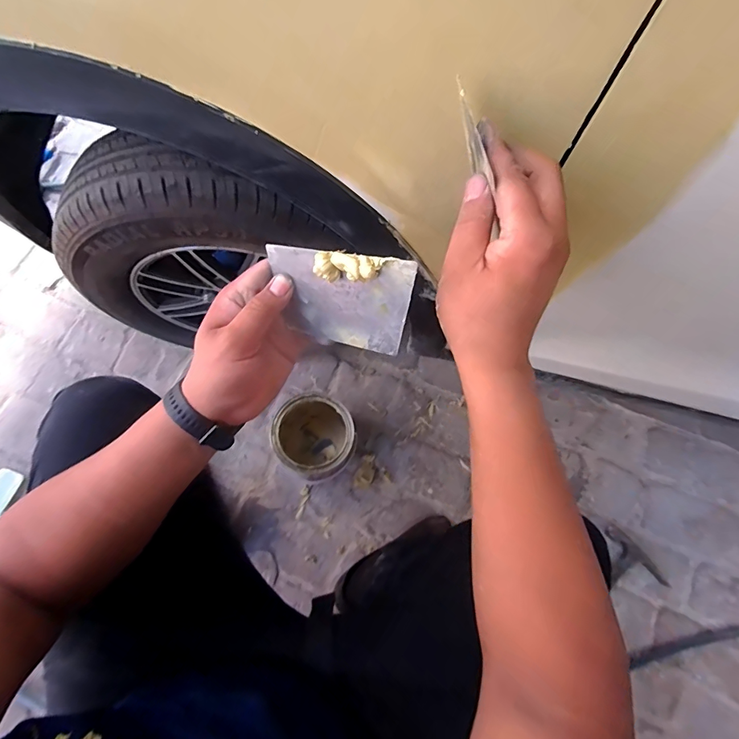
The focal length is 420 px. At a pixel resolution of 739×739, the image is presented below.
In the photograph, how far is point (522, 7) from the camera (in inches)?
9.96

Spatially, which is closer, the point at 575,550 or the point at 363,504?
the point at 575,550

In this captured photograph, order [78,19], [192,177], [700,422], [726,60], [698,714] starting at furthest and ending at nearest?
[700,422], [698,714], [192,177], [78,19], [726,60]

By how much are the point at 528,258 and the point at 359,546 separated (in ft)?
2.53

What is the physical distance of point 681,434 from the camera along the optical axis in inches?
38.19

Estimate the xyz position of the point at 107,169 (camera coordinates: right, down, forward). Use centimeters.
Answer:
(-32.5, -24.9, 51.8)

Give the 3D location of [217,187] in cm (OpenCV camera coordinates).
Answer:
(-18.4, -22.1, 50.4)

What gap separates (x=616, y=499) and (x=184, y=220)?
100.0 centimetres

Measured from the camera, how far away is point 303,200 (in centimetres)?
41.1

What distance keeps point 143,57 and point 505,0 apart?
259mm

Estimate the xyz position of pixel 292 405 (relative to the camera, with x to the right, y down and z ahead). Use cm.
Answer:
(-14.9, 7.0, 81.0)

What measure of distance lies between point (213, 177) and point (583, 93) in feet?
1.32

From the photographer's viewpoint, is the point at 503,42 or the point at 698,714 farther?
the point at 698,714

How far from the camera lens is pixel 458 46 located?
0.908 ft

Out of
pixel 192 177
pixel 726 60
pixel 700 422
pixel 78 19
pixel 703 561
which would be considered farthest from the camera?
pixel 700 422

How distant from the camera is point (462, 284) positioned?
274mm

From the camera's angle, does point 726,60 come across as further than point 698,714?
No

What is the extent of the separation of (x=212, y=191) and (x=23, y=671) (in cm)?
49.8

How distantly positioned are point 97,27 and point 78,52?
0.03 m

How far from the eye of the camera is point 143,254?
1.993 feet

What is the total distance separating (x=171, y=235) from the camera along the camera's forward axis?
536 mm

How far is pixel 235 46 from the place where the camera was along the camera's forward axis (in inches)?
11.46

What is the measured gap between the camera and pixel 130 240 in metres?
0.55
